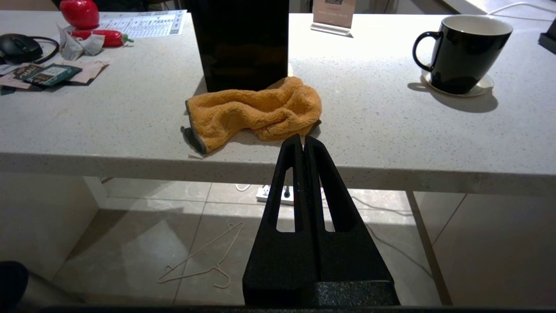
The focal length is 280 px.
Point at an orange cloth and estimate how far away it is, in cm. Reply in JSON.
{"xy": [253, 111], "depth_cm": 36.0}
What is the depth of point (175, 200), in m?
1.546
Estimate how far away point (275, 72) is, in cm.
43.1
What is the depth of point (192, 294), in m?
1.184
